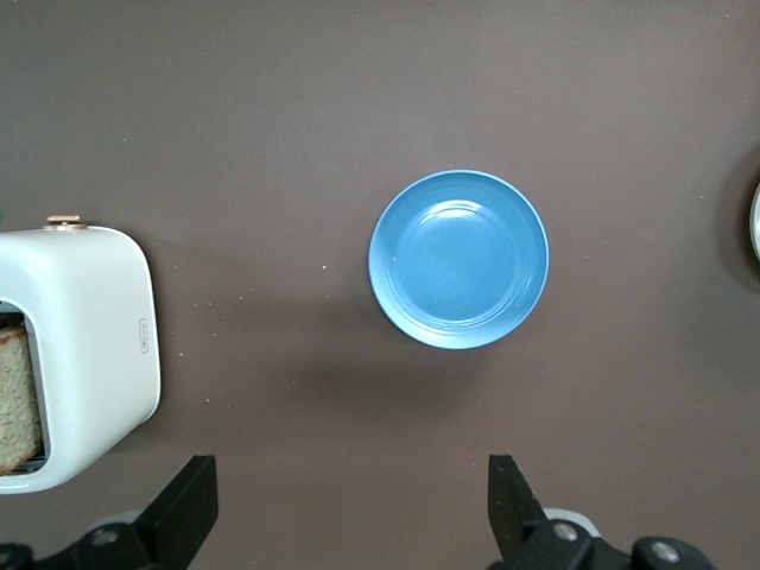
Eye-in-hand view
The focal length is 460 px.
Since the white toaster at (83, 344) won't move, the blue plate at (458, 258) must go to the left in the image to meet it.
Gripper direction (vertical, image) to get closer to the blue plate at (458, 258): up.
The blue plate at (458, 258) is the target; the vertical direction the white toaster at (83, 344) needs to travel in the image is up.
